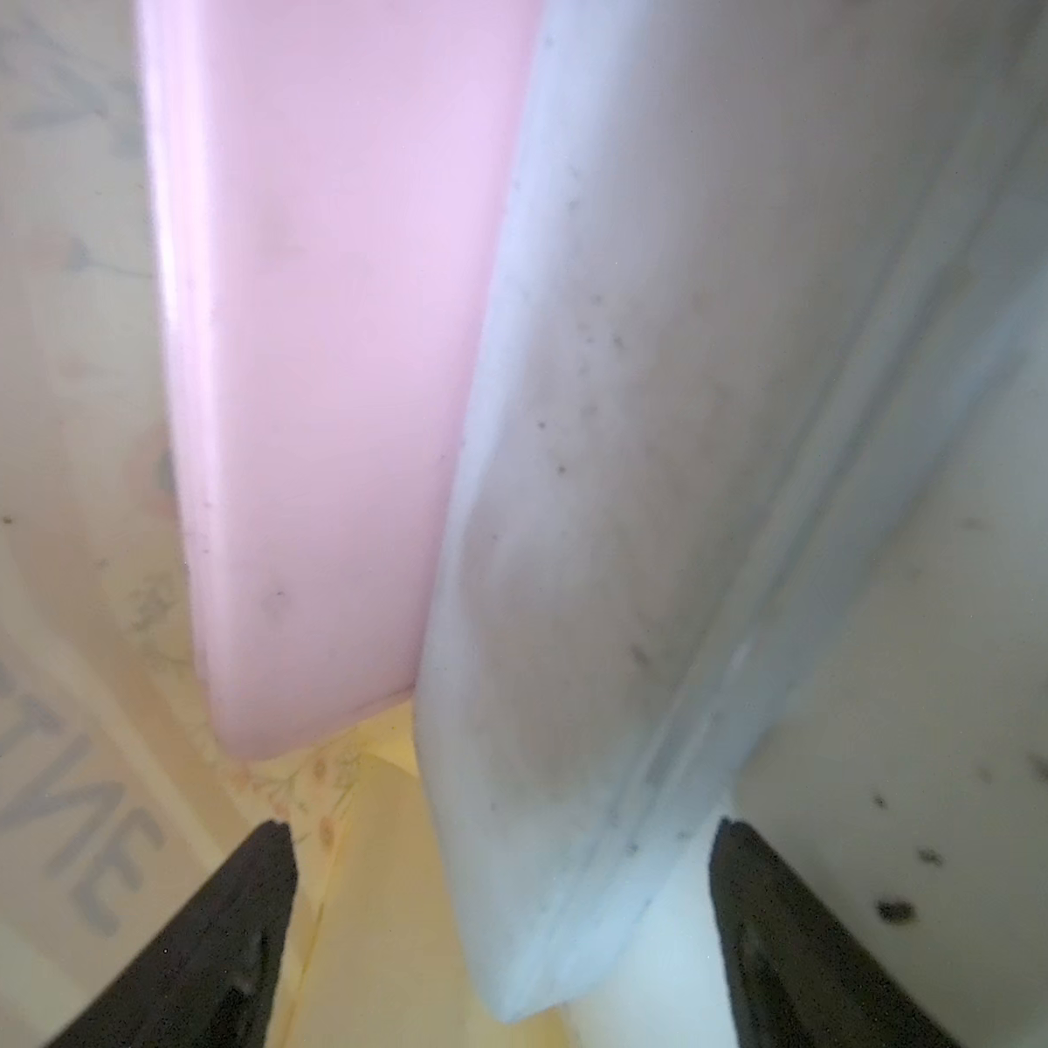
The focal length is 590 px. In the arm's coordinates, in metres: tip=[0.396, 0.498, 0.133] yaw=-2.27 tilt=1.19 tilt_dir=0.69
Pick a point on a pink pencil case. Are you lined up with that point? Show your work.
Pink pencil case: at (328, 118)
Where the gripper would land, going straight down: (659, 800)
Error right in the picture: about -0.036 m
Error up in the picture: about 0.105 m
Picture right, in the arm's axes = (cos(yaw), sin(yaw)) = (cos(-2.27), sin(-2.27)) = (-0.644, -0.765)
Picture up, in the arm's axes = (-sin(yaw), cos(yaw)) = (0.765, -0.644)
Move = error right * picture right + error up * picture up = -0.036 * (-0.644, -0.765) + 0.105 * (0.765, -0.644) = (0.104, -0.040) m
Goal = tip + move = (0.396, 0.498) + (0.104, -0.040) = (0.500, 0.458) m
Length of the move = sqrt(0.104^2 + (-0.040)^2) = 0.111 m
Lined up (within 0.02 m)? 0.111 >= 0.02, so no
